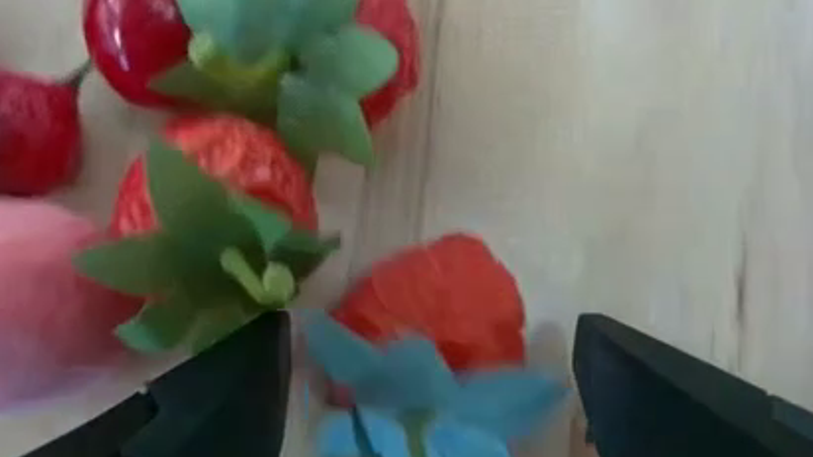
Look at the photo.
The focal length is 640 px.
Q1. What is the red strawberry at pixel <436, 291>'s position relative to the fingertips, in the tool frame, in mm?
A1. left by 1 millimetre; up by 12 millimetres; back by 7 millimetres

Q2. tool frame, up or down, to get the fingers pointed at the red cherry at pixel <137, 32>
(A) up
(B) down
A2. (A) up

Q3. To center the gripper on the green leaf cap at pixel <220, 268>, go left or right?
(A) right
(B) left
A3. (B) left

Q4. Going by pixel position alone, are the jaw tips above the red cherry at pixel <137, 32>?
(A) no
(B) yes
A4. (A) no

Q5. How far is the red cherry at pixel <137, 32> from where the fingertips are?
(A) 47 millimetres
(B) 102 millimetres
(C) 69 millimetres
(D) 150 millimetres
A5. (C) 69 millimetres

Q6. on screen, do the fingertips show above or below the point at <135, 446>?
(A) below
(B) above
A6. (B) above

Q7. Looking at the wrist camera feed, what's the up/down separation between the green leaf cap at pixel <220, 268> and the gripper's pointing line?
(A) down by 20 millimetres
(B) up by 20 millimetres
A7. (B) up by 20 millimetres

